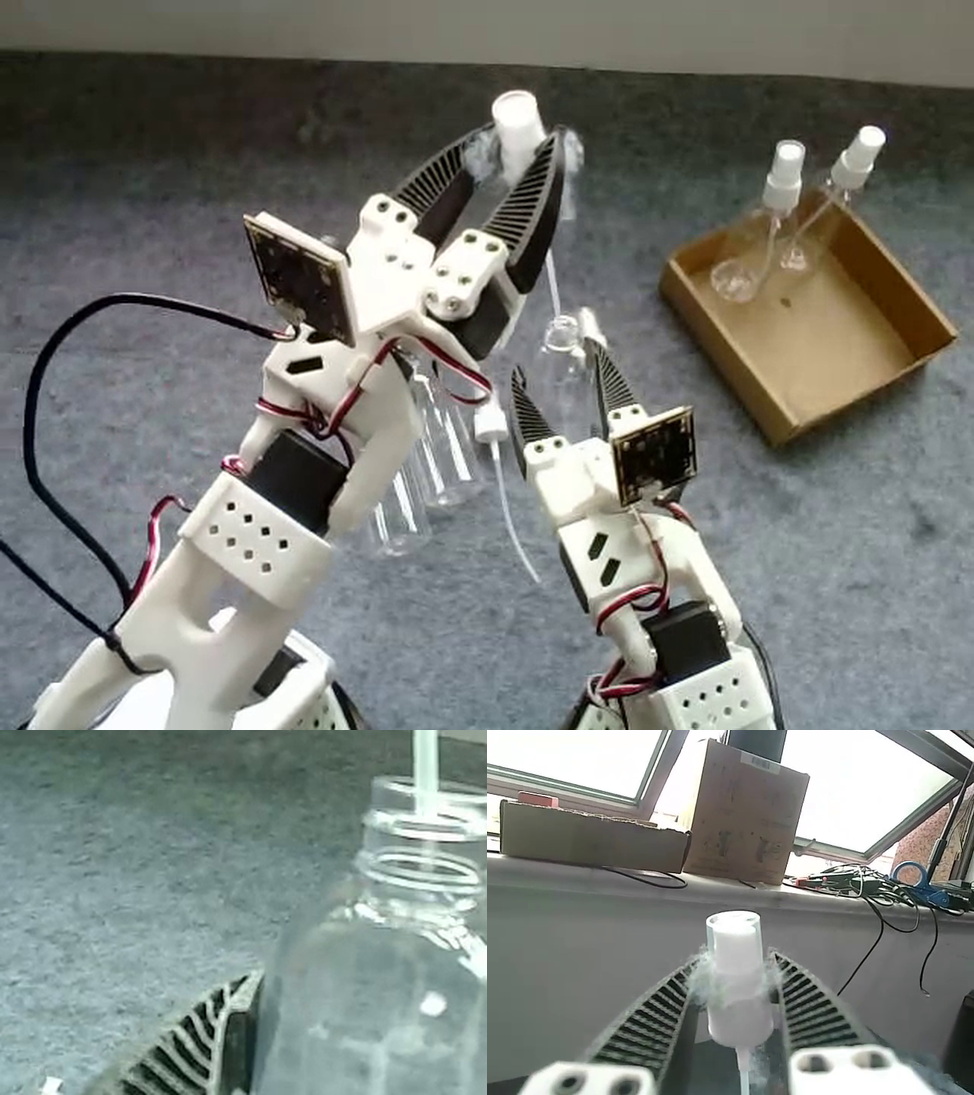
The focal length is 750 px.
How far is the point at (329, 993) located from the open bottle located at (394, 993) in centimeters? 1.0 cm
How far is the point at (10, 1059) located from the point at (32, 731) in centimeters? 29.7 cm
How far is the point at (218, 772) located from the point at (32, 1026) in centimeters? 20.8 cm
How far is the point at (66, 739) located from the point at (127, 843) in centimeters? 14.5 cm
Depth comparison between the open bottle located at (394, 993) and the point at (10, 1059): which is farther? the point at (10, 1059)
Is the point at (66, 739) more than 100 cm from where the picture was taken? nope
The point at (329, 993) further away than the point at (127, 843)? nope
